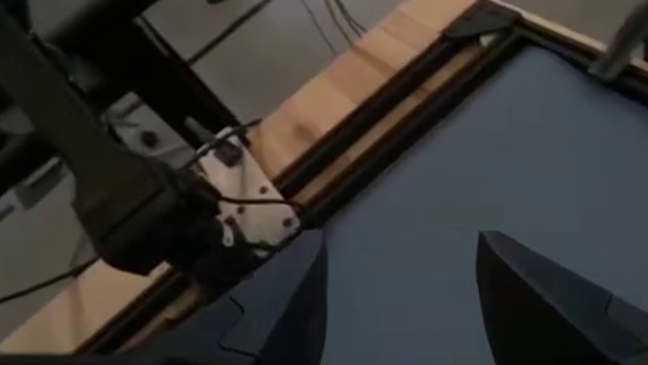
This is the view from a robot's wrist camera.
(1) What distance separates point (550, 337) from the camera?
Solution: 7.5 centimetres
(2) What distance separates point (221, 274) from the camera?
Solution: 45.3 centimetres
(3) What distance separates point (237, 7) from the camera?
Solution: 256.5 centimetres
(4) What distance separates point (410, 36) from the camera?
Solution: 56.0 centimetres
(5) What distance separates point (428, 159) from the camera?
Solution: 46.4 centimetres
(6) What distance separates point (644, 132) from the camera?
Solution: 38.2 centimetres
